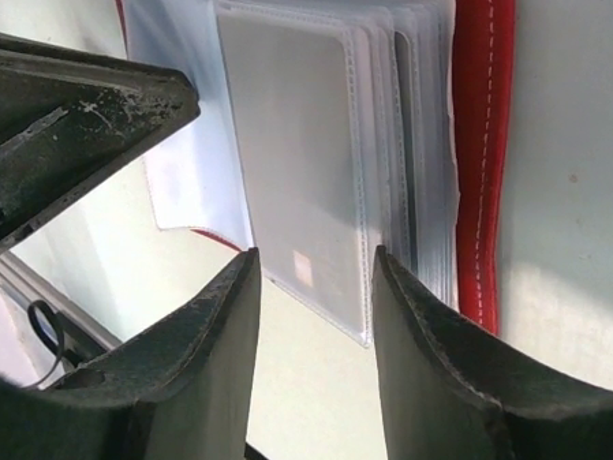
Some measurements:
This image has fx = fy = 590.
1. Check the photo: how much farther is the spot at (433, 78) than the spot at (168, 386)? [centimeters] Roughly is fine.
5 cm
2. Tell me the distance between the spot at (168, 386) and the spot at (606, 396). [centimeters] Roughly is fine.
5 cm
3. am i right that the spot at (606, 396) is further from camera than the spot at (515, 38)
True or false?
false
